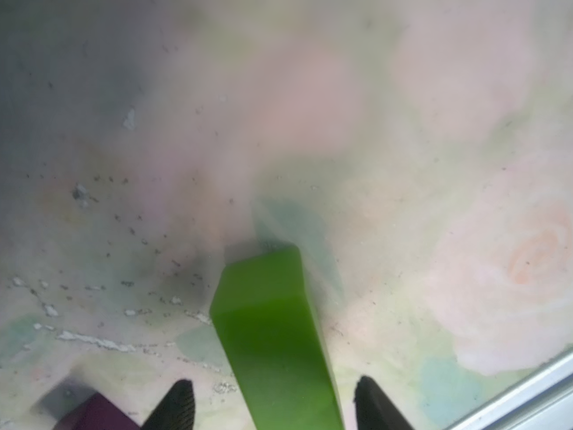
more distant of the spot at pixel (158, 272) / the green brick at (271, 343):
The spot at pixel (158, 272)
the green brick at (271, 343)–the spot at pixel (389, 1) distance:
0.097 m
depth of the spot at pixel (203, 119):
0.092 m
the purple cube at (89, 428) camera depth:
0.119 m
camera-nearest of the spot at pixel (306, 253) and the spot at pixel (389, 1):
The spot at pixel (389, 1)
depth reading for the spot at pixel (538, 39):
0.089 m
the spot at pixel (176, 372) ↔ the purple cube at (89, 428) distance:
0.039 m
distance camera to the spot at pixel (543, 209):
0.107 m
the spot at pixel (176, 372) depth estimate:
0.126 m
